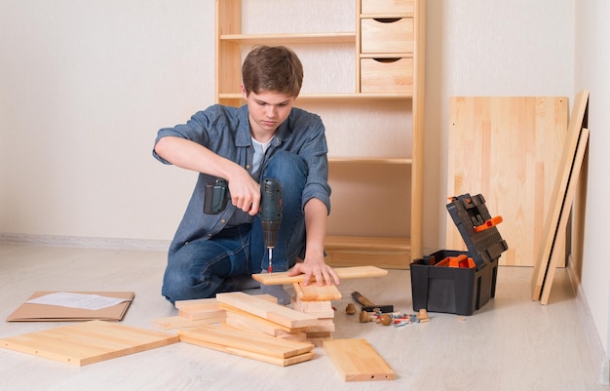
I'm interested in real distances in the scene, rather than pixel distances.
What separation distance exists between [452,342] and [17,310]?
1.57 m

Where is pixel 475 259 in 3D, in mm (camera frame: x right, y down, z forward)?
(638, 241, 2838)

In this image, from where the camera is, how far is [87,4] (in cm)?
454

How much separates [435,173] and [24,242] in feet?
8.40

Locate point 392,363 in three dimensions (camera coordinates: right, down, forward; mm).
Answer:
(253, 487, 2199)

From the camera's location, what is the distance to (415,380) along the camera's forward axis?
2035 mm

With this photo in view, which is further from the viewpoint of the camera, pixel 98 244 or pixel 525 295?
pixel 98 244

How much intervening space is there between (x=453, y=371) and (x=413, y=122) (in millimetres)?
1849

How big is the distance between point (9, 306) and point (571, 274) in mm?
2428

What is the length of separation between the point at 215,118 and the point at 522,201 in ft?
5.83

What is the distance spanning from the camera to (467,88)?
4039 millimetres

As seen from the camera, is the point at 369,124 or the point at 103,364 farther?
the point at 369,124

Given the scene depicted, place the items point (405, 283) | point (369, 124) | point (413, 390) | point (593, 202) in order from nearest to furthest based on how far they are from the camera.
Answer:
point (413, 390) < point (593, 202) < point (405, 283) < point (369, 124)

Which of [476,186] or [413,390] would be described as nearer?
[413,390]

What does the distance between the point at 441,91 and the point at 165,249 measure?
1.85m

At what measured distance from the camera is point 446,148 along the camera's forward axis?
13.5 feet

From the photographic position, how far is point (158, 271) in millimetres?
3742

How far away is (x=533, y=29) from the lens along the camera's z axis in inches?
155

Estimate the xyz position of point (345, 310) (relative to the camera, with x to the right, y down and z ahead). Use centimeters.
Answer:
(15, 43, 284)

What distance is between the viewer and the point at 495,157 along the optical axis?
155 inches

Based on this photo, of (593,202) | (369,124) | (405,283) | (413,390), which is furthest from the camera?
(369,124)

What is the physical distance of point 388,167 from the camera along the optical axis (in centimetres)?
420

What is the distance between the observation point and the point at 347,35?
3846 millimetres
